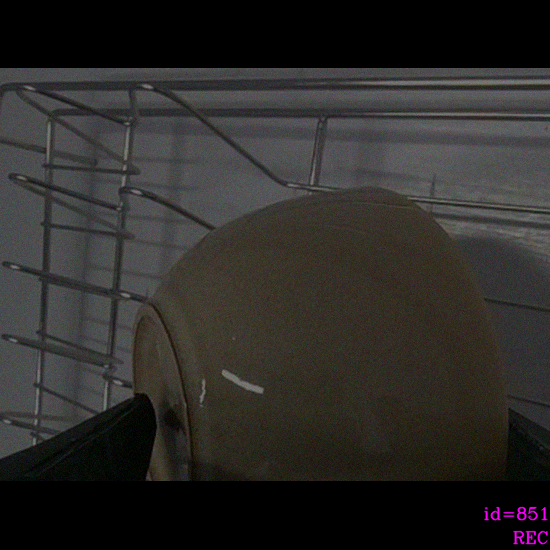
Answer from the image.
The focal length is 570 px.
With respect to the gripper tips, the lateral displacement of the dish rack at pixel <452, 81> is 4.8 cm to the right.
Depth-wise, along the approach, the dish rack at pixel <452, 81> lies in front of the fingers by 12.8 cm.
